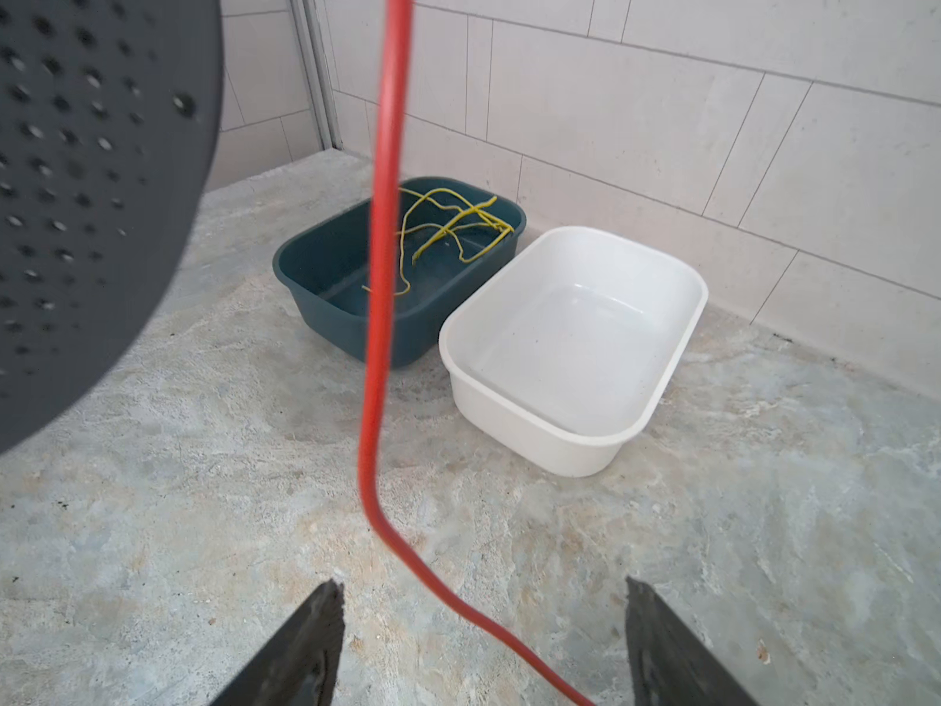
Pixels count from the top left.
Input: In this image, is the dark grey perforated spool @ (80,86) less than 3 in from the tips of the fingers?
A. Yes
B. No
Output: B
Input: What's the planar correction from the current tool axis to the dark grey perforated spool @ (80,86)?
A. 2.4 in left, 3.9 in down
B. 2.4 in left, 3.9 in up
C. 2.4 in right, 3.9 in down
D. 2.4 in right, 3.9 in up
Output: B
